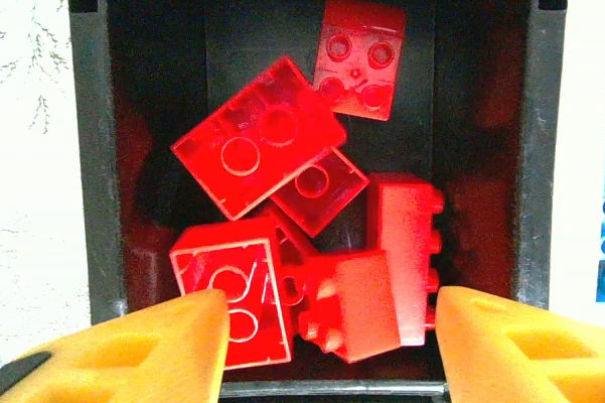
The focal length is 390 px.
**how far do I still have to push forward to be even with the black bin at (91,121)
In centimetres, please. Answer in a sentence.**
The along-axis distance from the fingertips to the black bin at (91,121) works out to 2.1 cm.

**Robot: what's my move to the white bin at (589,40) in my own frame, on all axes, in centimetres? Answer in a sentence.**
My fingers reach the white bin at (589,40) once I move 6.2 cm to the right, 5.7 cm up and 2.9 cm forward.

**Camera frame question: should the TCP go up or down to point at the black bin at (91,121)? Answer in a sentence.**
To aim directly at the black bin at (91,121), the end effector must shift, in its own camera frame, up.

